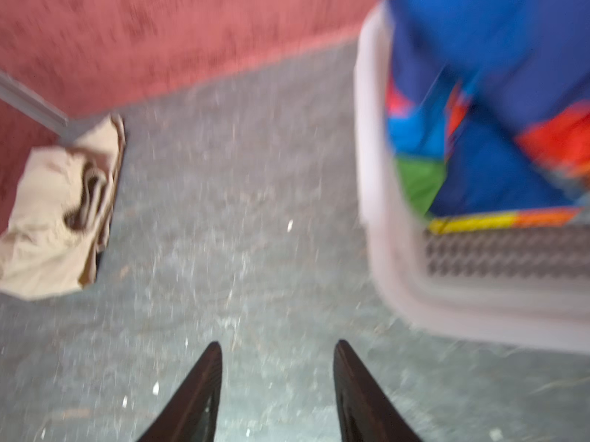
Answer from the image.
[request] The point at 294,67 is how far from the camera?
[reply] 0.402 m
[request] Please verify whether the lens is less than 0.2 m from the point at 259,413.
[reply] no
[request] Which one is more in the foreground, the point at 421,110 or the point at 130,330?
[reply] the point at 421,110
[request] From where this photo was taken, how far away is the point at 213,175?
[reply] 0.376 m
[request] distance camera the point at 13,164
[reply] 0.545 m
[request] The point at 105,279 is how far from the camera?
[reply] 0.373 m
